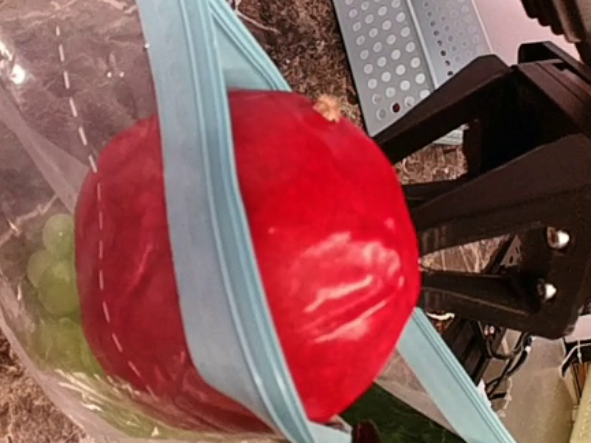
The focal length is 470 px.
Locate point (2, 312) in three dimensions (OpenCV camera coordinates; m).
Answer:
(-0.129, 0.041, 0.176)

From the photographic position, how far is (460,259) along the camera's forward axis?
0.49m

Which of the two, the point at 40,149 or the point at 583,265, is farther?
the point at 40,149

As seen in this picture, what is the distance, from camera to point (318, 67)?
384 millimetres

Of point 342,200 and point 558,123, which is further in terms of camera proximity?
point 558,123

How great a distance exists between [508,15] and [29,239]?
0.67m

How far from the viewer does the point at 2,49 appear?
0.643 ft

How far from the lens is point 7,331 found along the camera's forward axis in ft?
0.58

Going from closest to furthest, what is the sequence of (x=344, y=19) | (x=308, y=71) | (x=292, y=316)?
(x=292, y=316), (x=308, y=71), (x=344, y=19)

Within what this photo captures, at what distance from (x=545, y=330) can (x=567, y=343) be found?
73.7 centimetres

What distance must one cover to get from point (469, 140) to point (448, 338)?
321mm

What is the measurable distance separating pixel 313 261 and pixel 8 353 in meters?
0.17

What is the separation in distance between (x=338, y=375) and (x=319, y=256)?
2.3 cm

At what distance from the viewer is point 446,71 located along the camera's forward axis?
1.802ft

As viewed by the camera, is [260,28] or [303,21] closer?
[260,28]

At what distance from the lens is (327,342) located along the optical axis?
76mm

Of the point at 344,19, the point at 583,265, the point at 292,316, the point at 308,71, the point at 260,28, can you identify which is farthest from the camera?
the point at 344,19

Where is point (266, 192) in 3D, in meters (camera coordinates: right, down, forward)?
(-0.005, -0.005, 0.073)

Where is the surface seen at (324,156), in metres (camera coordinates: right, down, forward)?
(0.005, -0.011, 0.079)

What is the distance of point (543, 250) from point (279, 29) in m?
0.30

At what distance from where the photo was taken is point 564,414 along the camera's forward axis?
655 millimetres

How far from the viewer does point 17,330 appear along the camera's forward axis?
17.5 cm

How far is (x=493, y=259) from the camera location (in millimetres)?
553
